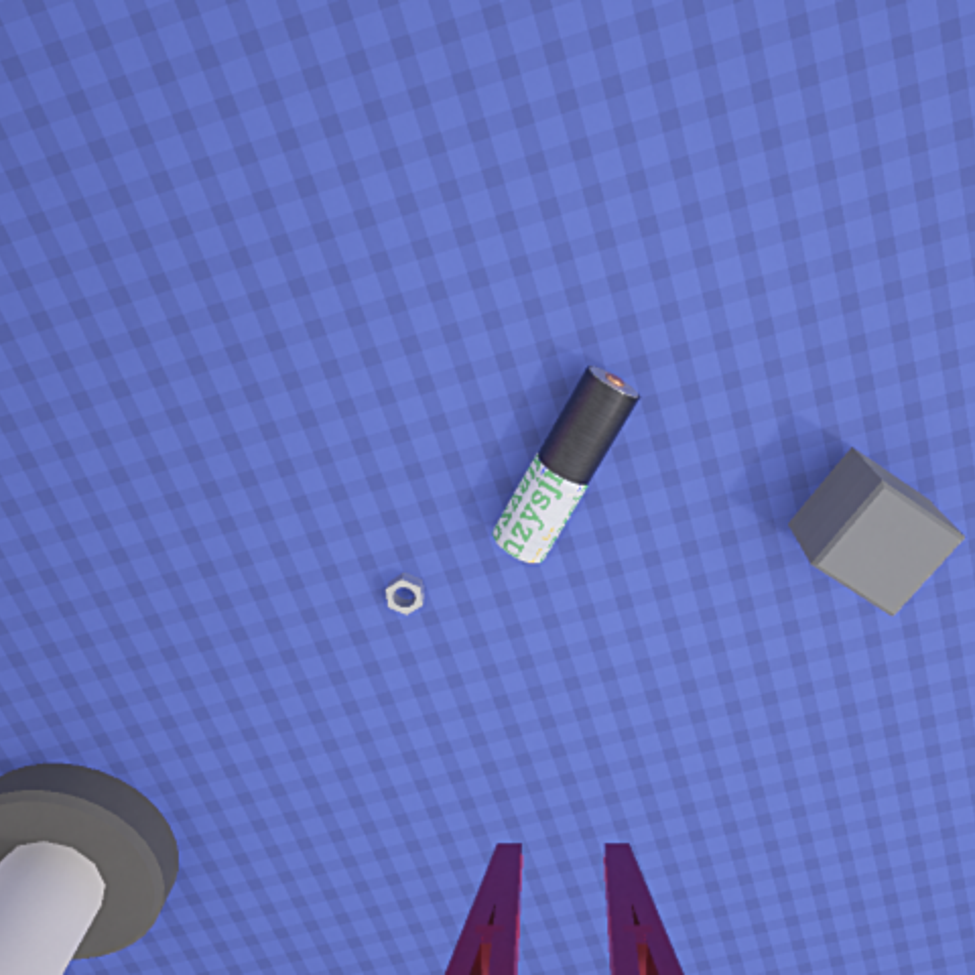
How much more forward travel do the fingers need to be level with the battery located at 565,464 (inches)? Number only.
6.9
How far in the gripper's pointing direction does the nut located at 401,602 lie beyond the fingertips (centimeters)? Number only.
19.7
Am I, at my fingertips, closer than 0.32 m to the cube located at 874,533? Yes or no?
yes
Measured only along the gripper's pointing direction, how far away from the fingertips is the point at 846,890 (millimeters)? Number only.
210
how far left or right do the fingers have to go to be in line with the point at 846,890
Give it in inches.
5.0 right
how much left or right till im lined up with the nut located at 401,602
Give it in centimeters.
6.0 left
